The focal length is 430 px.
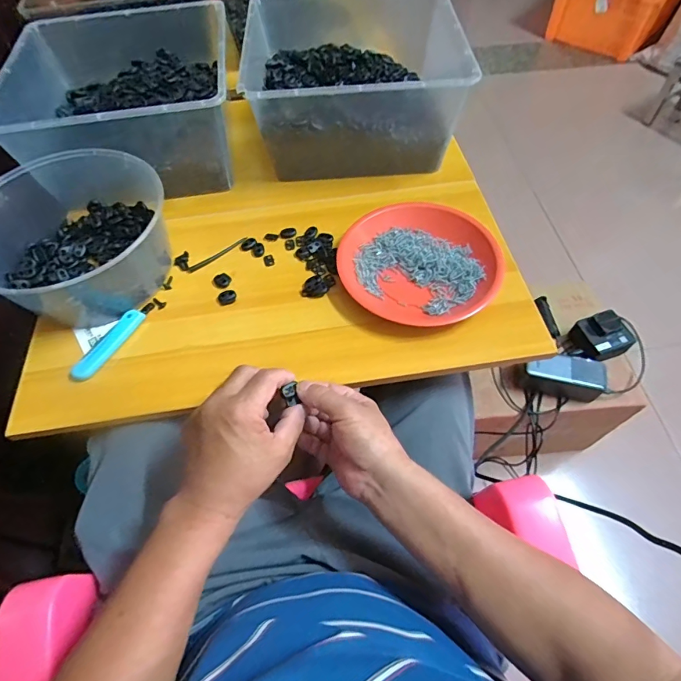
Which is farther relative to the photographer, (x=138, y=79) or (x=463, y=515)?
(x=138, y=79)

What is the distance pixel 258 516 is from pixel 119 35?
31.16 inches

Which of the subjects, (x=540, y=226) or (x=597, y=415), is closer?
(x=597, y=415)

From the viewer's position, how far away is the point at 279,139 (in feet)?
1.98

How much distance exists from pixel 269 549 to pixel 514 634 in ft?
0.74

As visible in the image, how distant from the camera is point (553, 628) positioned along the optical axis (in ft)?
1.01

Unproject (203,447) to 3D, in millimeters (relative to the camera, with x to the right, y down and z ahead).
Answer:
(-112, 87, 353)

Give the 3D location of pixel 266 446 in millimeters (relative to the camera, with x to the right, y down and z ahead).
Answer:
(-62, 89, 364)

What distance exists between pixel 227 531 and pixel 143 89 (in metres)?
0.64

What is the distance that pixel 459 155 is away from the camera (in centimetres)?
66.0

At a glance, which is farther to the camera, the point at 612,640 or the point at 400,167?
the point at 400,167

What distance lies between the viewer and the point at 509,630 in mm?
322

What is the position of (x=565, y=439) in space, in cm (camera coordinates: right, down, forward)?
(46.8, 20.6, 90.2)

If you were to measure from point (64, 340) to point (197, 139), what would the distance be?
336 millimetres

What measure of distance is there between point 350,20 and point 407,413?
857 millimetres

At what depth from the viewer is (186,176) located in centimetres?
63.3

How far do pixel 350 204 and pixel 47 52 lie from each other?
53.2cm

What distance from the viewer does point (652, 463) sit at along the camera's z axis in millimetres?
1136

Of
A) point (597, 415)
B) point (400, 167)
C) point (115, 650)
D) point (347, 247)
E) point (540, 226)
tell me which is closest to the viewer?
point (115, 650)

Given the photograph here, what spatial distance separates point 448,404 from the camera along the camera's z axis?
0.52 m

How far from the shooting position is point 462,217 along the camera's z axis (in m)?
0.56

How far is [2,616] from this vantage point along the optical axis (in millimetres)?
363

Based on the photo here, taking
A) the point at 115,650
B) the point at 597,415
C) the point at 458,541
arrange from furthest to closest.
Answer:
the point at 597,415
the point at 458,541
the point at 115,650
